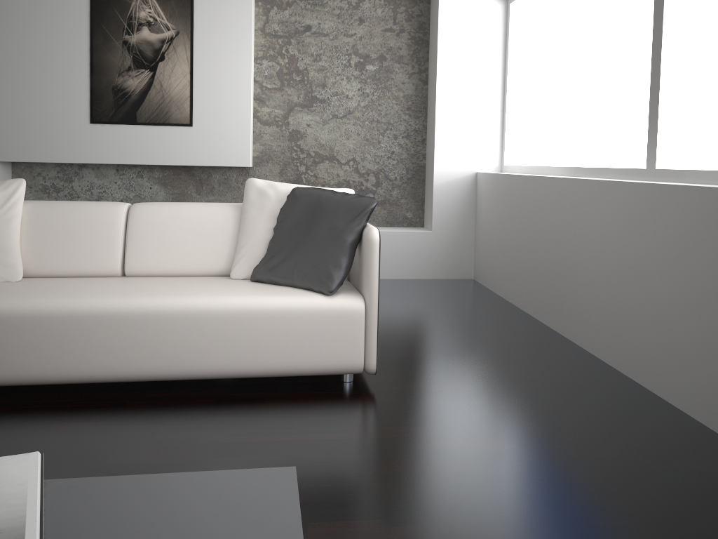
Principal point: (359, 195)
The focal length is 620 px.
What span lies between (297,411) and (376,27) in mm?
3578

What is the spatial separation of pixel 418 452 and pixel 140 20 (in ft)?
12.6

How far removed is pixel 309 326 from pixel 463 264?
2747 mm

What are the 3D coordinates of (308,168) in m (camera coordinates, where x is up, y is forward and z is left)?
(0.22, 5.10, 0.41)

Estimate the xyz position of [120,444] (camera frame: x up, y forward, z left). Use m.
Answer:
(-0.81, 2.00, 0.77)

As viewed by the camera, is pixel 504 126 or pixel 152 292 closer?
pixel 152 292

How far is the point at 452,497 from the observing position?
173cm

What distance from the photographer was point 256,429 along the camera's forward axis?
2.14 meters

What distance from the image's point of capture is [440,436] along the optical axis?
2.11 metres

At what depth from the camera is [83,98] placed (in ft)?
15.1

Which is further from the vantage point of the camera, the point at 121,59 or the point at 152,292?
the point at 121,59

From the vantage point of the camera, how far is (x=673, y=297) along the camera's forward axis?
8.04 ft

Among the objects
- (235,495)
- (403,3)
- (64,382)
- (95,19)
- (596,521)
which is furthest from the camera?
(403,3)

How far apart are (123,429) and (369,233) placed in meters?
1.14

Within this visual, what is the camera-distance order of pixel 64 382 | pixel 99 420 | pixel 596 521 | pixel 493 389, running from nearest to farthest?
pixel 596 521
pixel 99 420
pixel 64 382
pixel 493 389

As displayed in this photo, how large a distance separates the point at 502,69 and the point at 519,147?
64cm

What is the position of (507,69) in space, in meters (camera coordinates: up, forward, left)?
(1.00, 4.91, -1.18)

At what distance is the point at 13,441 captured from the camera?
78.9 inches

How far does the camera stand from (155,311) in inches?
93.3

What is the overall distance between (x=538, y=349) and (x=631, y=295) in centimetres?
60

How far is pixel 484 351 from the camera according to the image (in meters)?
3.09

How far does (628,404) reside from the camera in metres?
2.44

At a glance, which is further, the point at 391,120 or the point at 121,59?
the point at 391,120
